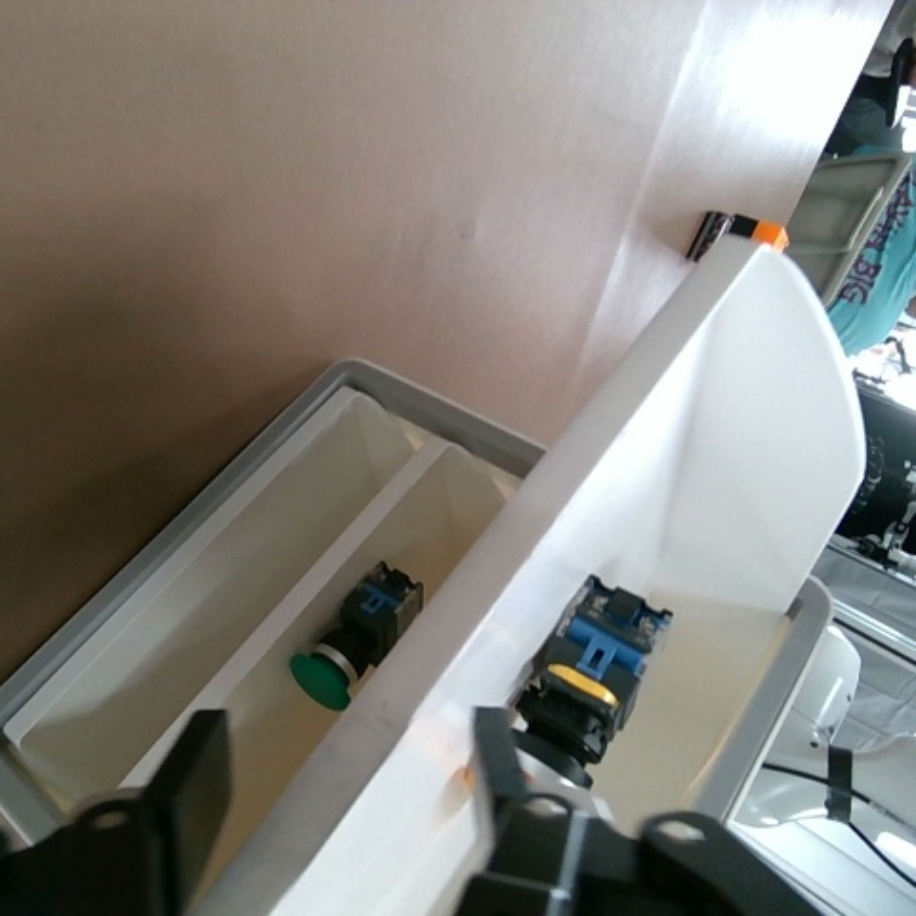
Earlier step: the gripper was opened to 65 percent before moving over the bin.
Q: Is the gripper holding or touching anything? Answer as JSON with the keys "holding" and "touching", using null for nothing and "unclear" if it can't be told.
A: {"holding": null, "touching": "unclear"}
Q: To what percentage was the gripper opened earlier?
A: 65 percent
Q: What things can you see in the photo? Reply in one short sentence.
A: There is a divided bin with two push-button switches in it, black gripper fingers, a brownish surface, and a small black and orange object.
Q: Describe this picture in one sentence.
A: A black gripper is over a divided light-coloured bin that holds push-button switches in separate compartments, with a cluttered room in the background.
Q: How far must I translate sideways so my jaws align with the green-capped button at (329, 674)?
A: 0.025 m left.
